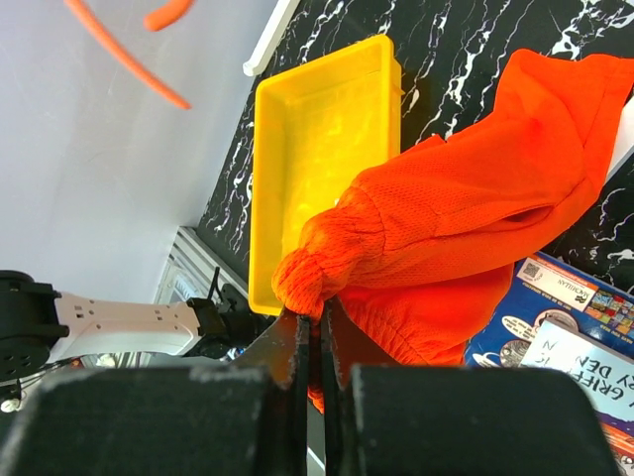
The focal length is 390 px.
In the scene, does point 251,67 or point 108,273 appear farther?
point 108,273

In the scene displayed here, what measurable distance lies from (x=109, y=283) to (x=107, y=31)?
483 millimetres

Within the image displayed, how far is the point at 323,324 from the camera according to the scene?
104 millimetres

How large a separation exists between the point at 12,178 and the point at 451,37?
2.253 ft

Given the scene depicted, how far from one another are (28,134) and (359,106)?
51.2 cm

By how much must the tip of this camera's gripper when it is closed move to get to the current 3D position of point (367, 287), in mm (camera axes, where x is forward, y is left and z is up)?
(8, -20, 1)

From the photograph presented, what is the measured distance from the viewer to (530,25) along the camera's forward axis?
17.20 inches

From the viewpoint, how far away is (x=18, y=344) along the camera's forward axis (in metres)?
0.369

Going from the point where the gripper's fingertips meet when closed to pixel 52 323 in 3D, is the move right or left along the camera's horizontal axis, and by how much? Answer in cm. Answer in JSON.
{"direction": "left", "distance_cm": 28.2}

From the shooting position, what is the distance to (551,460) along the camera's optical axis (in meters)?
0.030

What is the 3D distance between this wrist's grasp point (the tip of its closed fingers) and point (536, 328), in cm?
33.7

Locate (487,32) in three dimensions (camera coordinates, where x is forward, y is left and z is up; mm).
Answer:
(467, -203, 255)

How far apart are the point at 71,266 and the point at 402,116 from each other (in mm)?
666

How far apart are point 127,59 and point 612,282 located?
0.742 meters

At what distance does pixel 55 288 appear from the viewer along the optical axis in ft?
2.432

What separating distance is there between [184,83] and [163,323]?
0.447 meters

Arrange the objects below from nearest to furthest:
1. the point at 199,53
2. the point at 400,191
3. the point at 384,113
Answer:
the point at 400,191 < the point at 384,113 < the point at 199,53

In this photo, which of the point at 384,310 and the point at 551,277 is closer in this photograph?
the point at 384,310

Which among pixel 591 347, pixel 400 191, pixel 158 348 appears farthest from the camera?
pixel 158 348

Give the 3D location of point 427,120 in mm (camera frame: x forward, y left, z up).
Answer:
(510, -140, 160)

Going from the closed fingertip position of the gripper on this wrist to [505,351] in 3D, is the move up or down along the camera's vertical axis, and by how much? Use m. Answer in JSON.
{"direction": "down", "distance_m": 0.097}

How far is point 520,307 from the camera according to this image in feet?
1.326

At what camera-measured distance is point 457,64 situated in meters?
0.489

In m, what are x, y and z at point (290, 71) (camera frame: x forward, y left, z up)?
(0.590, 0.046, 0.260)

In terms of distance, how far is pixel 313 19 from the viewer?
0.650 m

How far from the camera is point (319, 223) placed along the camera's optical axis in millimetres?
137

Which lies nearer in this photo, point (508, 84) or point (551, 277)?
point (551, 277)
